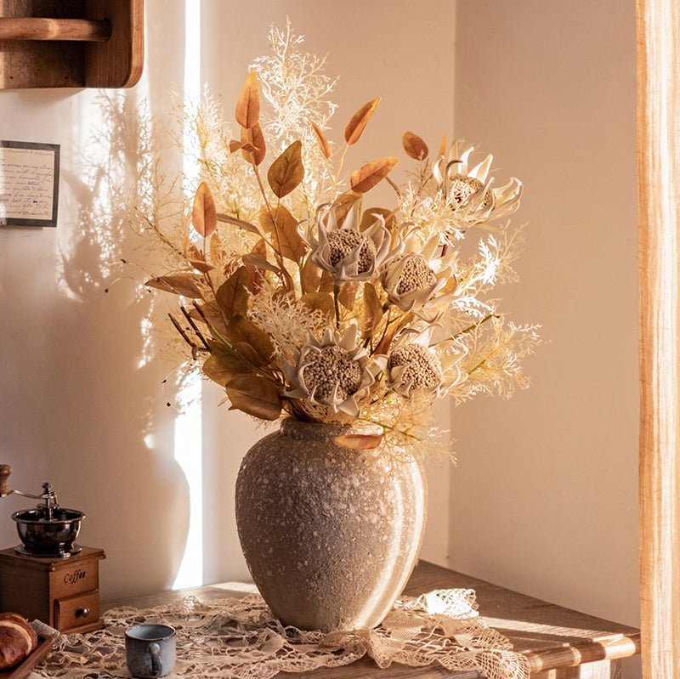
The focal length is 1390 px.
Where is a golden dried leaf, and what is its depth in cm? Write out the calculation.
Pixel: (249, 102)
Endpoints: (246, 127), (252, 70)
Span in pixels = sqrt((252 - 246)^2 + (127 - 70)^2) = 57 px
Physical span: about 7.6 cm
Depth = focal length * physical span / span in pixels = 1390 * 7.6 / 57 = 185.3 cm
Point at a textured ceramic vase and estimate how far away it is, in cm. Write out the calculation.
Pixel: (328, 526)
Endpoints: (282, 422), (372, 626)
Span in pixels = sqrt((372 - 282)^2 + (626 - 422)^2) = 223 px
Physical span: about 29.3 cm
Depth = focal length * physical span / span in pixels = 1390 * 29.3 / 223 = 182.6 cm
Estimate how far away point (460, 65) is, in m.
2.37
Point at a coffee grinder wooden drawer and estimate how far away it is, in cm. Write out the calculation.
Pixel: (77, 612)
Endpoints: (54, 621), (99, 603)
Span in pixels = sqrt((99 - 54)^2 + (621 - 603)^2) = 48 px
Physical span: about 6.4 cm
Depth = focal length * physical span / span in pixels = 1390 * 6.4 / 48 = 185.3 cm
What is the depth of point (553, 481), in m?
2.19
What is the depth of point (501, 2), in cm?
228.5
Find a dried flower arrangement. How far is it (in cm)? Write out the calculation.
Pixel: (337, 263)
Endpoints: (180, 117), (510, 393)
Span in pixels = sqrt((510 - 180)^2 + (393 - 117)^2) = 430 px
Physical span: about 57.2 cm
Depth = focal length * physical span / span in pixels = 1390 * 57.2 / 430 = 184.9 cm
